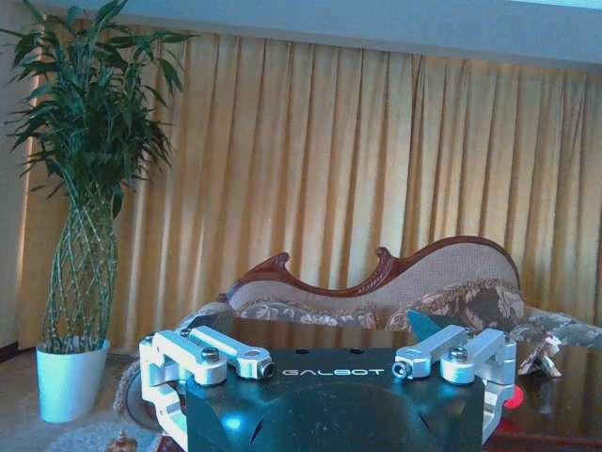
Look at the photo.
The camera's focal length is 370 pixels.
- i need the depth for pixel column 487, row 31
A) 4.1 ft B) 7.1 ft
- B
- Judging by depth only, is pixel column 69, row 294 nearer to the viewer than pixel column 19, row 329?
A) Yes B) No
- A
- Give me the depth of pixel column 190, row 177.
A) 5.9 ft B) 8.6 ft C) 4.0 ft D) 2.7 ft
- B
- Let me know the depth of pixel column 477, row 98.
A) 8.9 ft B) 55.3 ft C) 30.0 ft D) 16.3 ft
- A
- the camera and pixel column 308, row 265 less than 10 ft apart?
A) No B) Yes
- B
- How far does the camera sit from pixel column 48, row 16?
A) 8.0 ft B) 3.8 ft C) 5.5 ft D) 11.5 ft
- A
